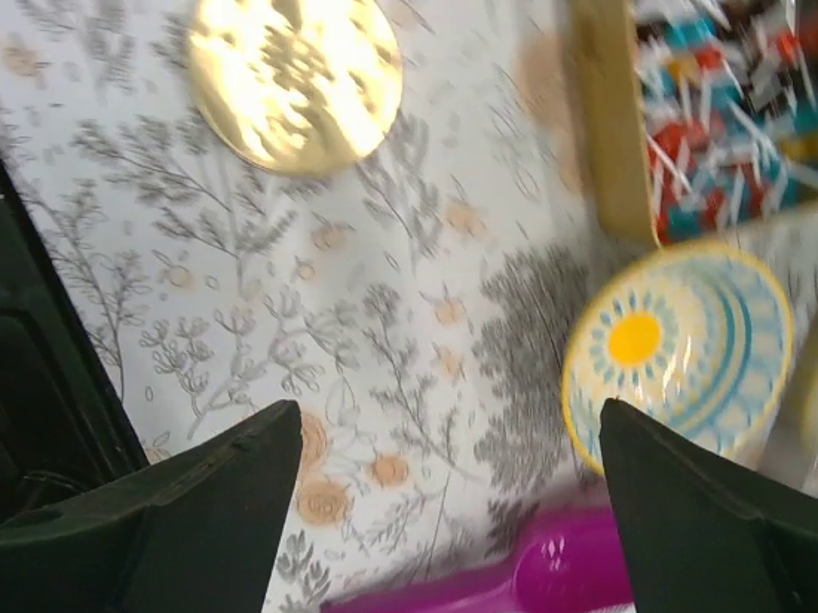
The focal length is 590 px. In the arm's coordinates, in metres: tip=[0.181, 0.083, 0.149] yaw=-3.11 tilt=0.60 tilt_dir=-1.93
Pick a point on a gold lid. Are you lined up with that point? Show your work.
Gold lid: at (296, 64)
Going straight down, the gripper lands at: (380, 288)
Error right in the picture ≈ -0.032 m
Error up in the picture ≈ 0.096 m
Picture right, in the arm's axes = (cos(yaw), sin(yaw)) = (cos(-3.11), sin(-3.11)) = (-1.000, -0.032)
Picture up, in the arm's axes = (-sin(yaw), cos(yaw)) = (0.032, -1.000)
Move = error right * picture right + error up * picture up = -0.032 * (-1.000, -0.032) + 0.096 * (0.032, -1.000) = (0.035, -0.095) m
Target = tip + move = (0.181, 0.083) + (0.035, -0.095) = (0.216, -0.012) m
Length of the move = sqrt(0.035^2 + (-0.095)^2) = 0.101 m
Lined up (within 0.02 m)? 0.101 >= 0.02, so no
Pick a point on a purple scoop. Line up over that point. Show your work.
Purple scoop: at (566, 570)
Going straight down, the gripper lands at: (380, 288)
Error right in the picture ≈ 0.098 m
Error up in the picture ≈ -0.168 m
Picture right, in the arm's axes = (cos(yaw), sin(yaw)) = (cos(-3.11), sin(-3.11)) = (-1.000, -0.032)
Picture up, in the arm's axes = (-sin(yaw), cos(yaw)) = (0.032, -1.000)
Move = error right * picture right + error up * picture up = 0.098 * (-1.000, -0.032) + (-0.168) * (0.032, -1.000) = (-0.103, 0.165) m
Target = tip + move = (0.181, 0.083) + (-0.103, 0.165) = (0.078, 0.248) m
Length of the move = sqrt((-0.103)^2 + 0.165^2) = 0.195 m
Lined up to begin with (within 0.02 m)? 0.195 >= 0.02, so no
